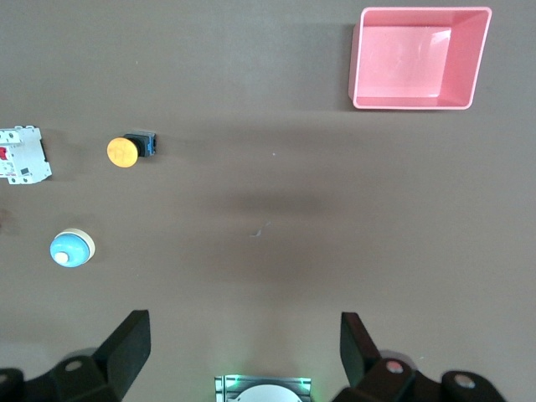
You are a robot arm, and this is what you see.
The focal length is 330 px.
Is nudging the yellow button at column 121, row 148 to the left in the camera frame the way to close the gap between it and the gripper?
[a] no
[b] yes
a
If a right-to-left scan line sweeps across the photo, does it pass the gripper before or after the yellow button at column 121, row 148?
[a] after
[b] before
b
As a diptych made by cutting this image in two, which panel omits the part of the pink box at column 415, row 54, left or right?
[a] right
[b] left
b
